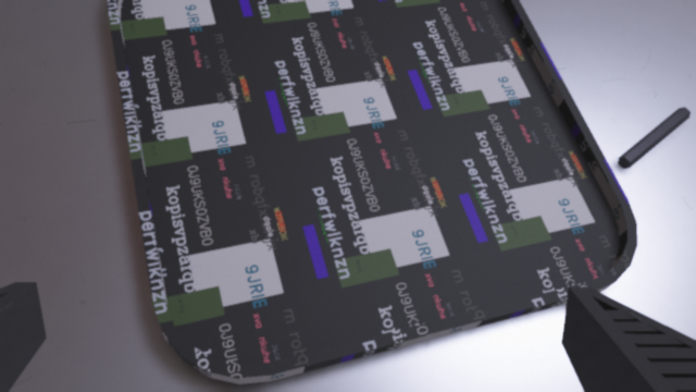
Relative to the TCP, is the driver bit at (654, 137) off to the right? yep
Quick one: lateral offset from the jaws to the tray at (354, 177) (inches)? 0.4 in to the right
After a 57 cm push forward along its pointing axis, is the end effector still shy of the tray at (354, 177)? nope
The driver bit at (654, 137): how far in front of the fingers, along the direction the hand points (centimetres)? around 29.1 cm
